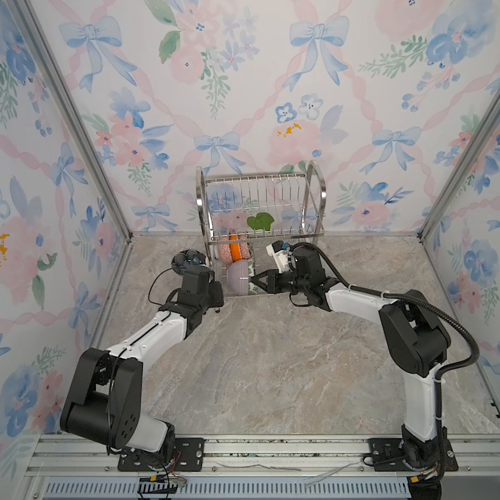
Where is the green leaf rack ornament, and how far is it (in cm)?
(263, 221), 88.5 cm
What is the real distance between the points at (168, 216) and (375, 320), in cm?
87.9
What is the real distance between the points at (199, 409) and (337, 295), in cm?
47.5
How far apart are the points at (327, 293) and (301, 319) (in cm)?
29.4
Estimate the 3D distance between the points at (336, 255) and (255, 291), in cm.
39.5
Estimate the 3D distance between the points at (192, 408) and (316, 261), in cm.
50.7
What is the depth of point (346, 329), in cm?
97.6
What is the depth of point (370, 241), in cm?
121.5
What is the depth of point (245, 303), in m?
1.036
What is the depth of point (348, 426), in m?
0.800
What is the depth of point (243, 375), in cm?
88.0
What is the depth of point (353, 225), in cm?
125.1
